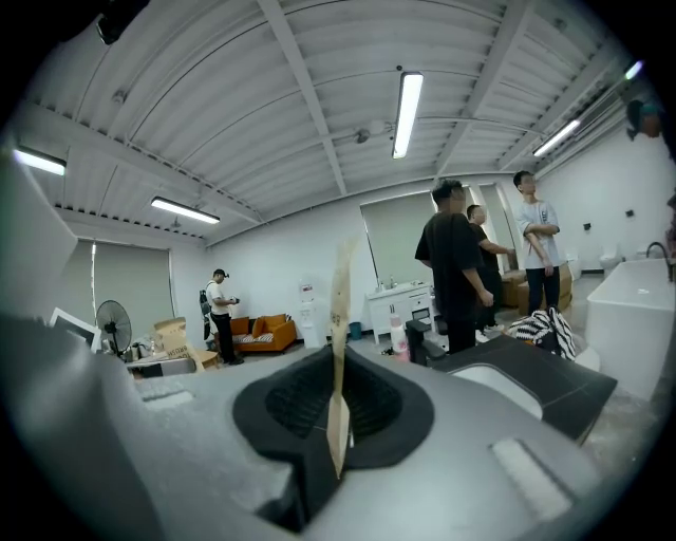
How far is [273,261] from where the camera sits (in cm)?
336.0

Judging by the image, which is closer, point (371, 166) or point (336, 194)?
point (371, 166)

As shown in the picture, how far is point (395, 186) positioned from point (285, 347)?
3.904m

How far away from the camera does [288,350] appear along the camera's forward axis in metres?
2.808

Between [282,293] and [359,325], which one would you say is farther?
[282,293]

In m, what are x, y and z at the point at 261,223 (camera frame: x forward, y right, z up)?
(3.258, -1.707, 1.032)

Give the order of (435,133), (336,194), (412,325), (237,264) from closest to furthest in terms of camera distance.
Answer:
(412,325) → (435,133) → (336,194) → (237,264)

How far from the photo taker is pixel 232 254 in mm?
3569

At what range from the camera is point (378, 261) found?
3.044m

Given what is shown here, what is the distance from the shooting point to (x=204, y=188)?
1842 mm

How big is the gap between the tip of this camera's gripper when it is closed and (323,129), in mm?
2052

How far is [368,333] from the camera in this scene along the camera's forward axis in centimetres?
293.9

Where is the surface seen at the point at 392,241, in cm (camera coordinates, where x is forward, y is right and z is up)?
(303.2, 106.3, 56.6)

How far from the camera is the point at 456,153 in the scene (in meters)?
2.180

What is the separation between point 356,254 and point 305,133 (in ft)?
7.073

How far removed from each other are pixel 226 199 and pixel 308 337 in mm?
2882

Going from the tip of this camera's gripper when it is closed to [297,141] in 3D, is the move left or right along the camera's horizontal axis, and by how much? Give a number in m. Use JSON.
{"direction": "left", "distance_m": 0.518}

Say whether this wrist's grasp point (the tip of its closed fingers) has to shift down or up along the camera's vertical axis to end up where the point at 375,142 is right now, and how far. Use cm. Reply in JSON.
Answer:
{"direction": "up", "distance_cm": 190.1}

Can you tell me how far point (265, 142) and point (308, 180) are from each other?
1080 mm

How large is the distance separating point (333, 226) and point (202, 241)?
359.2 cm

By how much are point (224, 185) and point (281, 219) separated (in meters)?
1.508

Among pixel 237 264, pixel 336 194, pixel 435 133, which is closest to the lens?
pixel 435 133

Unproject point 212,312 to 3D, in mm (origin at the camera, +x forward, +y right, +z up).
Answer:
(2278, -2157, -724)

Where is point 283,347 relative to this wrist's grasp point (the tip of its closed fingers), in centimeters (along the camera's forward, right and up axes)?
(255.7, -99.5, -135.4)

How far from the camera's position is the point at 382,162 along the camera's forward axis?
2.394m

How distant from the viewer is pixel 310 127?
150.5 cm
